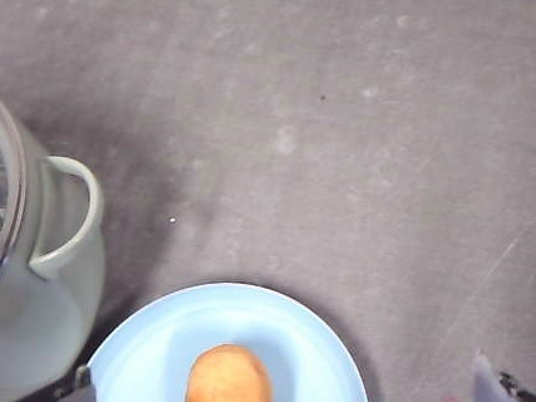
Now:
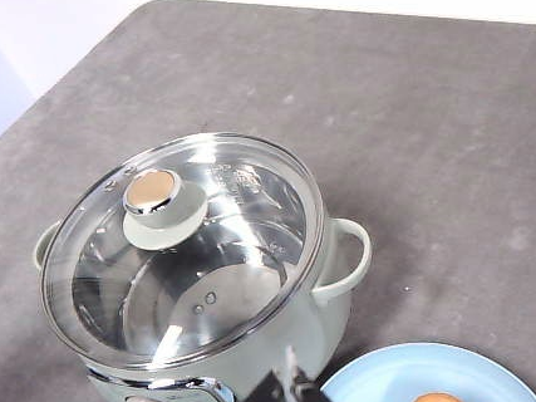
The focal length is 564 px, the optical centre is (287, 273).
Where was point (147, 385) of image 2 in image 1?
out of view
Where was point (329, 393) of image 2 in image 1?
[100, 368]
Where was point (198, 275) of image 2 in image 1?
out of view
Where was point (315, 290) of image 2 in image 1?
[34, 262]
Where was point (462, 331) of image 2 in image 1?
[241, 259]
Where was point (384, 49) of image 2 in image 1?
out of view
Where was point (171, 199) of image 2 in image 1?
out of view
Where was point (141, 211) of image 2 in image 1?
out of view
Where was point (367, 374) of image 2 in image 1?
[140, 337]
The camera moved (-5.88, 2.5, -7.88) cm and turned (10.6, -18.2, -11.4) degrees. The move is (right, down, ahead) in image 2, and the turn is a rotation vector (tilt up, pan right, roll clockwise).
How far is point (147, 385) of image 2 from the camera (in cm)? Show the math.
Match in image 1: out of view, so can't triangulate
Estimated depth ≈ 41.3 cm
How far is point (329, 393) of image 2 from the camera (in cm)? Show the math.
Match in image 1: (100, 368)
Lens distortion: small
With the camera's turn undone = (100, 368) rotated by (-10.6, 18.2, 11.4) degrees = (256, 450)
Disparity in x = 256 - 329 = -73 px
Pixels from centre = 256 - 287 = -31 px
Depth = (focal length * move right - pixels from centre * move ahead) / disparity = (564 * (-5.88) - (-31) * (-7.88)) / (-73) = (-3316.32 - 244.28) / (-73) = -3560.6 / (-73) = 48.8 cm
